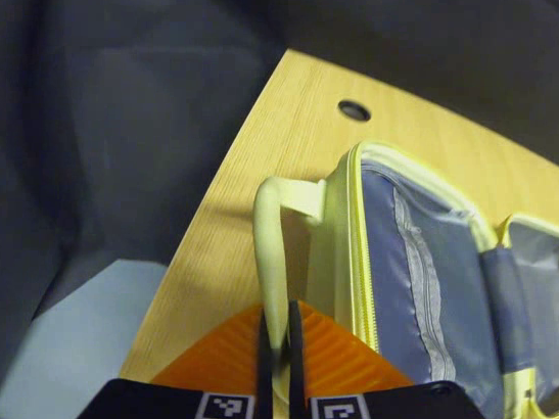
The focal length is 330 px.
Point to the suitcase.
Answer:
(448, 283)

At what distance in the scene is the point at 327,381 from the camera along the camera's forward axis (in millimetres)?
78

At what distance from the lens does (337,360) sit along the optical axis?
0.287 feet

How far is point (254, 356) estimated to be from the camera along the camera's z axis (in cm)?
8.8

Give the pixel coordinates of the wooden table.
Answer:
(284, 140)

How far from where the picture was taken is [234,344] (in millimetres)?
94
